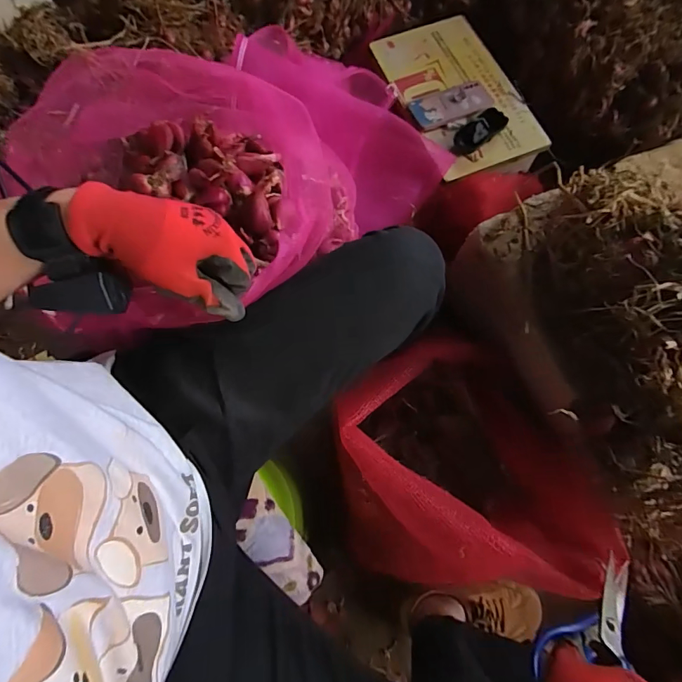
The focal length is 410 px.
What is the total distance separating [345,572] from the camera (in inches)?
31.11

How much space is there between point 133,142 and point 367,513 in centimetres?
60.5

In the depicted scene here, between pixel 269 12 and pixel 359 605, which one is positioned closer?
pixel 359 605

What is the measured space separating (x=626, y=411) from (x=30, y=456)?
0.532 metres

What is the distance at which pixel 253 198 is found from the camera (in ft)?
1.544

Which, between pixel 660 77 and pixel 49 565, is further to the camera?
pixel 660 77

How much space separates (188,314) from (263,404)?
0.122 m

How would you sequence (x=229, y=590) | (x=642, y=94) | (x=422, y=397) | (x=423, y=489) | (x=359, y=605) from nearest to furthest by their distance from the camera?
(x=229, y=590) < (x=423, y=489) < (x=422, y=397) < (x=359, y=605) < (x=642, y=94)

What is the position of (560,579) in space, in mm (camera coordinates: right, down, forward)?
(249, 269, 482)

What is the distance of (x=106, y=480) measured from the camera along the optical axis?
24.6 centimetres

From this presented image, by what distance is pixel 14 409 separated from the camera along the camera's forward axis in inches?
8.01

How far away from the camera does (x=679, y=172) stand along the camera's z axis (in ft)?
2.059

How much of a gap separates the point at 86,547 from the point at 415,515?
0.366 metres

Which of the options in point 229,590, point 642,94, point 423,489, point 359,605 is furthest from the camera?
point 642,94

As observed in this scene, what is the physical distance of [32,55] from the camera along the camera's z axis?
0.904 m

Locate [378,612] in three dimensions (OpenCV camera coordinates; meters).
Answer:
(0.068, 0.479, 0.758)

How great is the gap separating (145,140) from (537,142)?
2.381 feet

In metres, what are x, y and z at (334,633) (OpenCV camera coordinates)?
(-0.011, 0.503, 0.742)

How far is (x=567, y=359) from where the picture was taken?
54.7cm

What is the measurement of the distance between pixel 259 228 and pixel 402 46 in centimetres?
71.4

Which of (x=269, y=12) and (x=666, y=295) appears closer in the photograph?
(x=666, y=295)

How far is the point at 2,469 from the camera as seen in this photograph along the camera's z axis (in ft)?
0.629

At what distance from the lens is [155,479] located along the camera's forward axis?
0.313m
